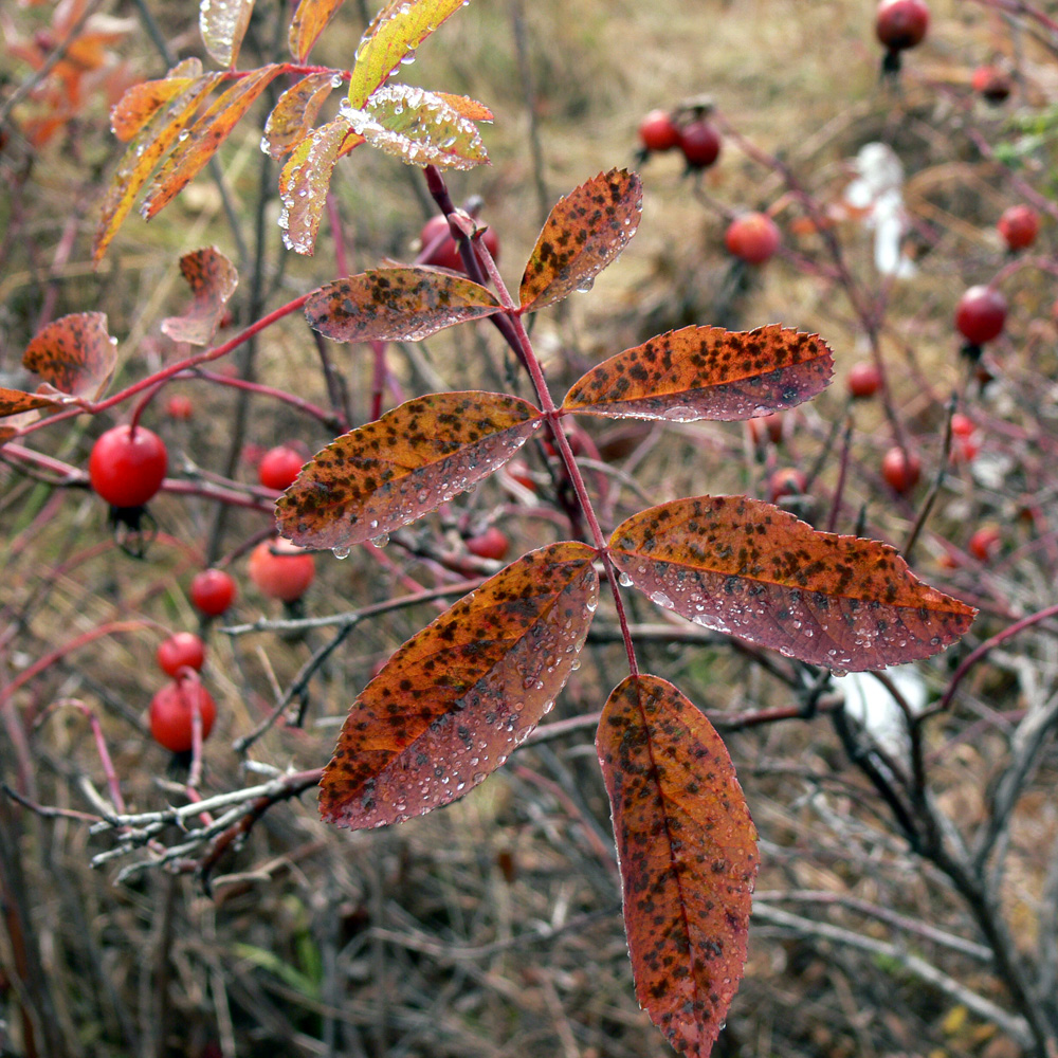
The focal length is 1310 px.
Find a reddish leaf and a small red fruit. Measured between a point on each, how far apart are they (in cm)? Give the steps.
Reddish leaf: pixel (785, 582), depth ≈ 13.4 cm
Small red fruit: pixel (127, 466), depth ≈ 20.4 cm
Offset in the image plane ≈ 9.1 cm
Depth offset = 20.4 - 13.4 = 7.0 cm
Distance = √(offset in the image plane² + depth offset²) = √(9.1² + 7.0²) = 11.5 cm
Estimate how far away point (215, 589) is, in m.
0.273
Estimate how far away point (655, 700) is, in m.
0.136
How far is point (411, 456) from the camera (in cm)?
14.2
